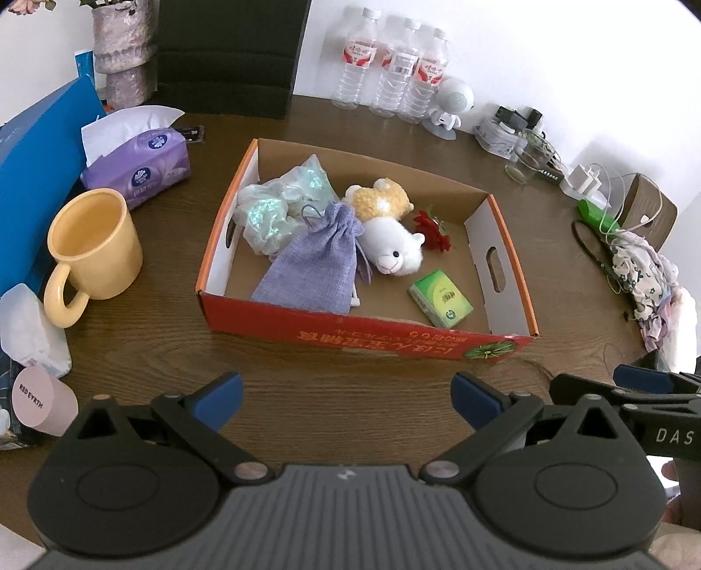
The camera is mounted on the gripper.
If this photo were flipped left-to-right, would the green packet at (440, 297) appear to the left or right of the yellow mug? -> left
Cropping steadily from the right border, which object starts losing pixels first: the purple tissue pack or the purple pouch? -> the purple pouch
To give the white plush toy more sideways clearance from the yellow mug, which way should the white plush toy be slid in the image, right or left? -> right
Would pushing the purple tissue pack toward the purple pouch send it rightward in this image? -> yes
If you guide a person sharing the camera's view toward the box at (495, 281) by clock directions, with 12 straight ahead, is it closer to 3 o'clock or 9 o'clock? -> 3 o'clock
